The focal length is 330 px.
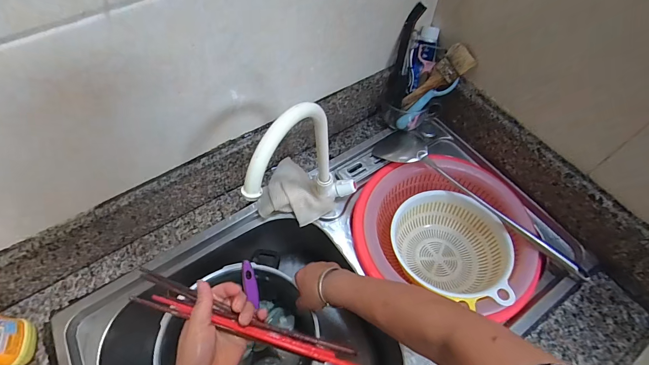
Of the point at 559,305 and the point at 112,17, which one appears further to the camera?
the point at 559,305

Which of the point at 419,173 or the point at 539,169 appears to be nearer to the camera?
the point at 539,169

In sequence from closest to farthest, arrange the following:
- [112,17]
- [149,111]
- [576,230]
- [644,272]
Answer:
[112,17] → [149,111] → [644,272] → [576,230]

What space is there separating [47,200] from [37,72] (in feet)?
0.684

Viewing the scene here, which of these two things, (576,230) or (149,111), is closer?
(149,111)

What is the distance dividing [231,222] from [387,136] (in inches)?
14.83

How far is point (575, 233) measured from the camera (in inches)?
22.29

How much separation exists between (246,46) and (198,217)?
1.079ft

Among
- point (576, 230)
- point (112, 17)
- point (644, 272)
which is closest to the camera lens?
point (112, 17)

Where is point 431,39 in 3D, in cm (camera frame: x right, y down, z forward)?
(21.3, -28.6, 65.1)

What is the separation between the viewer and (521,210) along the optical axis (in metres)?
0.617

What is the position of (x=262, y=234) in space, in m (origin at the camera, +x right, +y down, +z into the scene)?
(-0.133, 0.112, 0.705)

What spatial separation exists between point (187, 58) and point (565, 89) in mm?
639

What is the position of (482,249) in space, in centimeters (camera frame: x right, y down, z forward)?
(30.7, 13.1, 63.3)

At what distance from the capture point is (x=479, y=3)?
58.1 centimetres

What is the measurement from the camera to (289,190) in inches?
23.65

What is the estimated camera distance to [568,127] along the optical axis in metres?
0.604

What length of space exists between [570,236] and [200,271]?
0.709 metres

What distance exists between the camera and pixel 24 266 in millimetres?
491

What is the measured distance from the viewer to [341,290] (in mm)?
466

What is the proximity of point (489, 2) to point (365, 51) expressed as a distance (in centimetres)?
22.4

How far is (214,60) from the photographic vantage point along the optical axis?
1.450 ft

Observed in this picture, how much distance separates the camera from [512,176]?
0.633m
